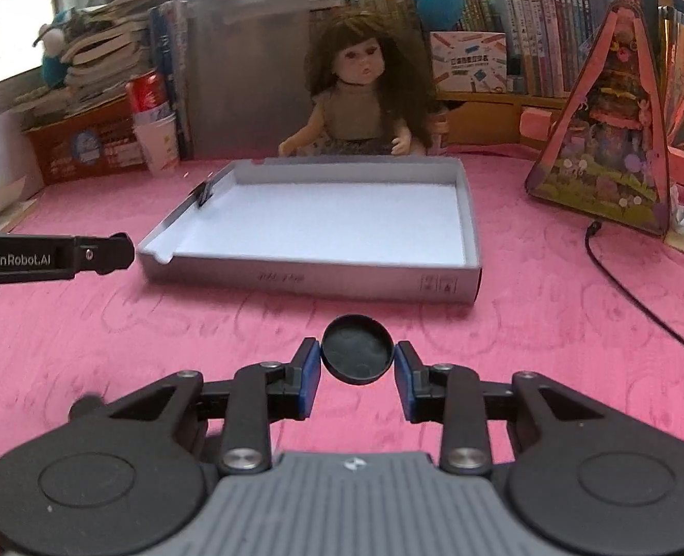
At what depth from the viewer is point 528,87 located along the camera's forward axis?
0.497 metres

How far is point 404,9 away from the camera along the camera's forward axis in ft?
1.656

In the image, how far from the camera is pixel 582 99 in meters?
0.313

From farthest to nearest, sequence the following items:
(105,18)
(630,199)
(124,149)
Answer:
1. (124,149)
2. (105,18)
3. (630,199)

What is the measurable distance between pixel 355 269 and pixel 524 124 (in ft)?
1.008

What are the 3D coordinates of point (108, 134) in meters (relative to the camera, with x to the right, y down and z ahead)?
(-0.468, -0.275, 0.621)

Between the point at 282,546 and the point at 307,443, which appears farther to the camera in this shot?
the point at 307,443

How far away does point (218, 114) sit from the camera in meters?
0.599

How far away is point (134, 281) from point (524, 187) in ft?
1.531

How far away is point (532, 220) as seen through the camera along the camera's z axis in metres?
0.376

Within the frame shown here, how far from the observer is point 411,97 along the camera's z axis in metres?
0.475

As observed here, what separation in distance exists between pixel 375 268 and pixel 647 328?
22.8 centimetres

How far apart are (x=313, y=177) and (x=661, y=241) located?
43.8 cm

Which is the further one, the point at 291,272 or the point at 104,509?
the point at 291,272

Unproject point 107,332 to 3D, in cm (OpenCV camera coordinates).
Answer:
(-20.5, 5.0, 28.9)

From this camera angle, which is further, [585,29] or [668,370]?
[585,29]

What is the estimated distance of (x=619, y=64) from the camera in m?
0.270

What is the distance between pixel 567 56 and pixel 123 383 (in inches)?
28.28

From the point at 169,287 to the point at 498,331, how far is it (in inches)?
11.17

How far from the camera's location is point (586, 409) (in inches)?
2.66

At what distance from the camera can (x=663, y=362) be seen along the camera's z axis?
205 mm

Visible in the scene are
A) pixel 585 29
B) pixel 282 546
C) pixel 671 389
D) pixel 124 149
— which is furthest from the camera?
pixel 124 149

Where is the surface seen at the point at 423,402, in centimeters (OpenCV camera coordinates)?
(2.2, 3.3, 9.8)
